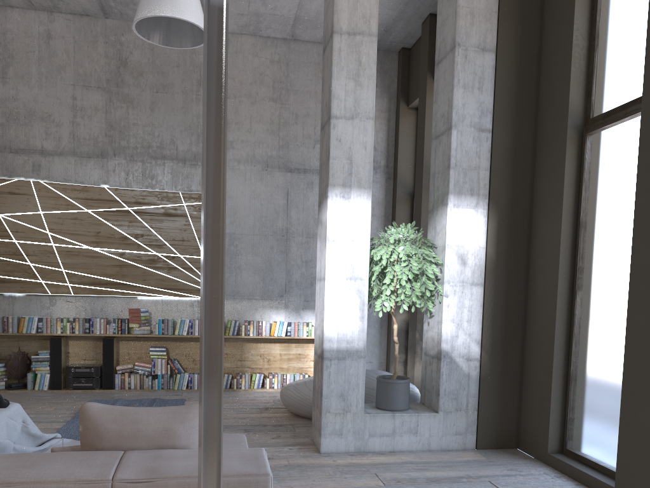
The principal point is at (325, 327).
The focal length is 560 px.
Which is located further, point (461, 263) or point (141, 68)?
point (141, 68)

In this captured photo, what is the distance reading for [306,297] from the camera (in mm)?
8475

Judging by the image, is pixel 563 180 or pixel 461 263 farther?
pixel 461 263

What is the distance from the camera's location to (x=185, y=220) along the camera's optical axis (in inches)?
316

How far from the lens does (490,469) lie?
15.9ft

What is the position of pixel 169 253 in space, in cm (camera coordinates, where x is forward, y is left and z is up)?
(802, 224, 108)

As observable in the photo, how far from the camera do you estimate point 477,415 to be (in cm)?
544

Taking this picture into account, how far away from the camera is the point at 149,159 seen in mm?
7890

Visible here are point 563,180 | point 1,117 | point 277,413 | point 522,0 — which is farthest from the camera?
point 1,117

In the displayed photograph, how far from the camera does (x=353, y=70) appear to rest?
4951mm

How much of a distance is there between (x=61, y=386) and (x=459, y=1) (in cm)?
666

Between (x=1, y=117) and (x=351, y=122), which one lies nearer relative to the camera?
(x=351, y=122)

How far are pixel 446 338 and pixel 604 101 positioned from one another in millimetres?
2416

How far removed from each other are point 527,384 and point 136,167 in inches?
234

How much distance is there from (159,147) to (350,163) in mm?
4019

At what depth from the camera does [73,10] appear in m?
7.45

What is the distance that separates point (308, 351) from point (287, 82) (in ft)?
13.1

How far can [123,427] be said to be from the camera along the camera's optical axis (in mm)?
2476

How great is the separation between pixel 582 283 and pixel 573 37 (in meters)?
2.11

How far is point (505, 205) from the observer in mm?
5317

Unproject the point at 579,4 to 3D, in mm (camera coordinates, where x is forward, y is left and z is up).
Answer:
(4764, -2181, 2769)

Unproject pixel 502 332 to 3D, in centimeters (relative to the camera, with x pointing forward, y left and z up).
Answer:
(542, -173, -5)

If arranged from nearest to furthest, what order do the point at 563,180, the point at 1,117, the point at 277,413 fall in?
the point at 563,180, the point at 277,413, the point at 1,117
